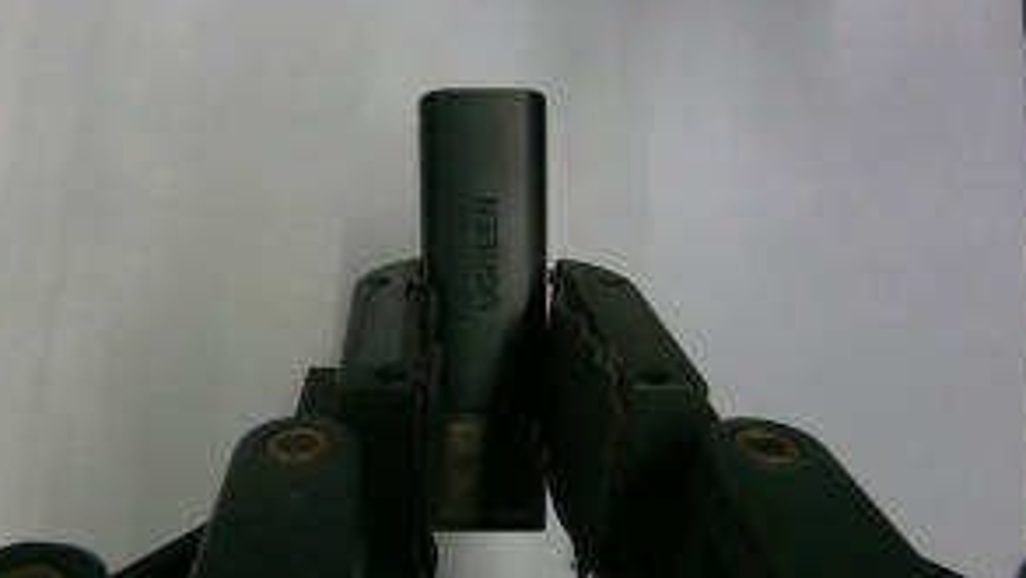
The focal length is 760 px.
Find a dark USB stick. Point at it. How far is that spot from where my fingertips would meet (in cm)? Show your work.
Where the fingertips would meet: at (481, 352), depth: about 11.4 cm
Dark USB stick: at (481, 124), depth: about 9.4 cm
Ahead = object depth - fingertip depth = 9.4 - 11.4 = -2.0 cm
Right of the fingertips: about -0.2 cm
Down from the fingertips: about -3.0 cm
Straight-line distance = sqrt(ahead^2 + right^2 + down^2) = sqrt((-2.0)^2 + (-0.2)^2 + (-3.0)^2) = 3.6 cm
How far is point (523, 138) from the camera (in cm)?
9.5
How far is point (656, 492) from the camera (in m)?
0.07
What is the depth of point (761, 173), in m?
0.17
